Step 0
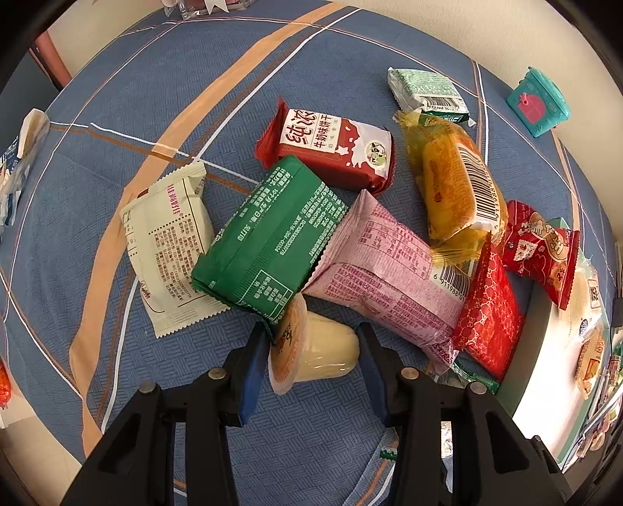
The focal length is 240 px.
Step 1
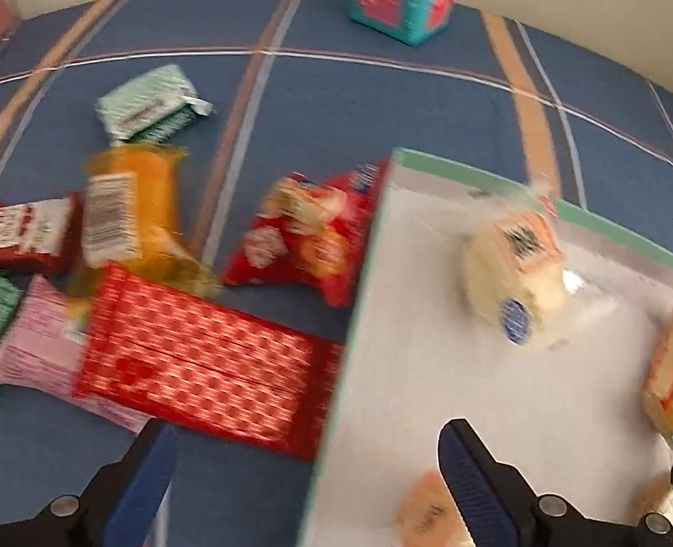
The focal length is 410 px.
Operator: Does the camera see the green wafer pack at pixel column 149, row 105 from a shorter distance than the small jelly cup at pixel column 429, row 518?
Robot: no
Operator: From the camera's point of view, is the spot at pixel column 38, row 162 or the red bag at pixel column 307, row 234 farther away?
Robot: the spot at pixel column 38, row 162
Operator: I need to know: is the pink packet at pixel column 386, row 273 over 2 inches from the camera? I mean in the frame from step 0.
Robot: yes
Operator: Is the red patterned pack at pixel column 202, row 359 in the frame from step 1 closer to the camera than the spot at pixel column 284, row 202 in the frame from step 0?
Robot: no
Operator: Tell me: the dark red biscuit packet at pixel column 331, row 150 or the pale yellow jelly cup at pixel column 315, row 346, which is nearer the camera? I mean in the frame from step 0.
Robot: the pale yellow jelly cup
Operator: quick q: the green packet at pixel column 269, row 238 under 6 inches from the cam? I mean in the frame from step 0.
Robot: yes
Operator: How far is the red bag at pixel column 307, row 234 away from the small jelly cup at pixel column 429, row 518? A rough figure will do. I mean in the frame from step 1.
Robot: about 5 inches
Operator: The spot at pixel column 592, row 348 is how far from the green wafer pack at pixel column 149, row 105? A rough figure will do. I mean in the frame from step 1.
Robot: about 12 inches
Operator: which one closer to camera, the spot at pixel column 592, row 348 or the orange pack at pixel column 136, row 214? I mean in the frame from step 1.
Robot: the orange pack at pixel column 136, row 214
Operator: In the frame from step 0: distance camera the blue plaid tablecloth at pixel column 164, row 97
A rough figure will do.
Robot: about 6 inches
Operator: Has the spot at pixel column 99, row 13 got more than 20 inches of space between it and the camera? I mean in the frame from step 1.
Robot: no
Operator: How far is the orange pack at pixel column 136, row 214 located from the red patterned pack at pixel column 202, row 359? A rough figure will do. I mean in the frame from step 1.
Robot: about 3 inches
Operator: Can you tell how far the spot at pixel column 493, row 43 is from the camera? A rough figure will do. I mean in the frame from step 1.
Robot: about 13 inches
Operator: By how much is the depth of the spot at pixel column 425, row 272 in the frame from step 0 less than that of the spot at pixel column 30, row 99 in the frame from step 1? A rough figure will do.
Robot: 6 inches
